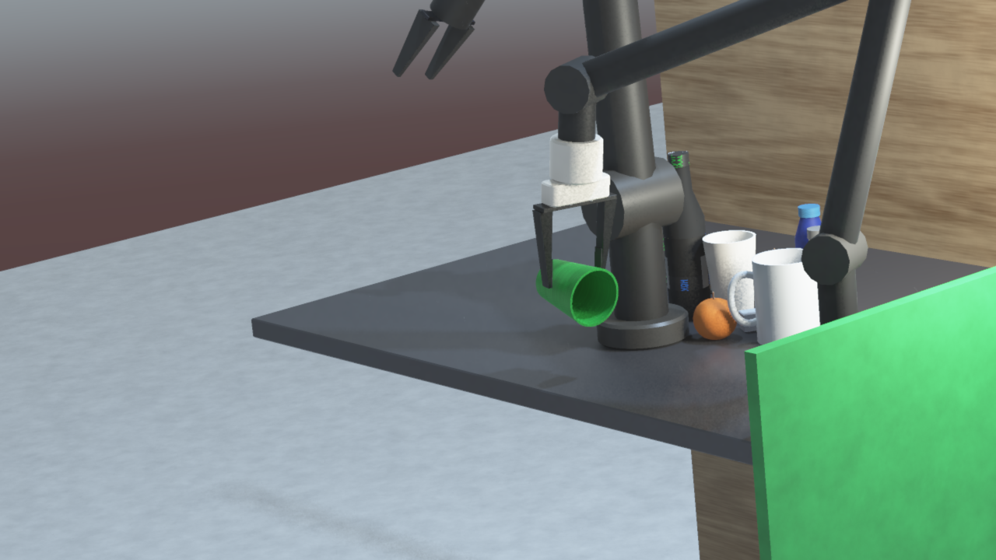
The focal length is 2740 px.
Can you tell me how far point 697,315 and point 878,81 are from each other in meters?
0.53

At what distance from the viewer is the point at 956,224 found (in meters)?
4.12

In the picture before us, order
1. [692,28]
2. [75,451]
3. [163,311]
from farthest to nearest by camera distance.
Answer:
[163,311]
[75,451]
[692,28]

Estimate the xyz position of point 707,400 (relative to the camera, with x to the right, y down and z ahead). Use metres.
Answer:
(0.265, 0.153, 3.460)

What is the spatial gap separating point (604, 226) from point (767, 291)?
245 mm

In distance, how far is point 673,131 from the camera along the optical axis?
14.991ft

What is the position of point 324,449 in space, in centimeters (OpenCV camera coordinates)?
(-39.3, 38.6, 622.2)

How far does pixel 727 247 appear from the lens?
3.78 metres

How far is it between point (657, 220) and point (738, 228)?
665mm

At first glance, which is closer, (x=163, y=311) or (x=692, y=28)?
(x=692, y=28)

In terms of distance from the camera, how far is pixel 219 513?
5851 millimetres

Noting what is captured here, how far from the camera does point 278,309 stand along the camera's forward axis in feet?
24.68

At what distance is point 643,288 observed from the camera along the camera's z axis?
12.196ft

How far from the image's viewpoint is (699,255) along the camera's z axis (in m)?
3.83

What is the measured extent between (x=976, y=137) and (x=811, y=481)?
0.93 metres

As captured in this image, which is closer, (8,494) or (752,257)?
(752,257)

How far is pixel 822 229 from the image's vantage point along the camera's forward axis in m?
3.40
